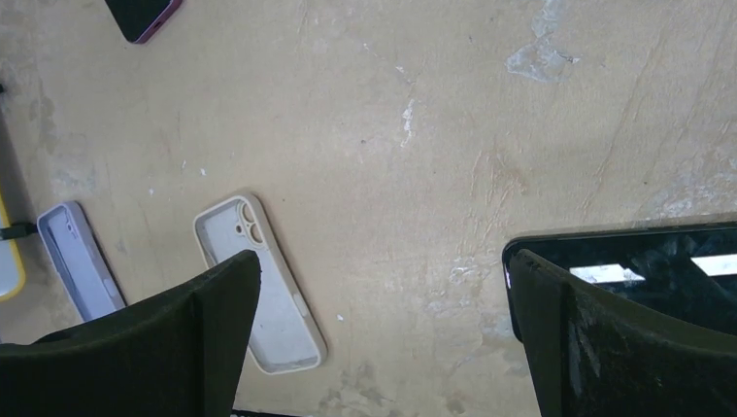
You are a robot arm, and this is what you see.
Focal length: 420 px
Operator: Measure how far the point at (614, 200) and the point at (457, 8) are from each other.
A: 221 mm
B: 138 mm
C: 87 mm
Robot: B
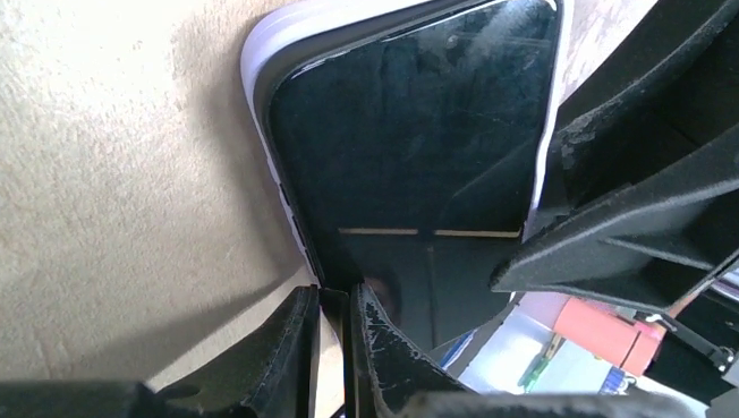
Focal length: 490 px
Operator: Measure how far the point at (602, 170) and the point at (602, 27) are from each other.
A: 162 mm
B: 585 mm
C: 308 mm
D: 85 mm
Robot: A
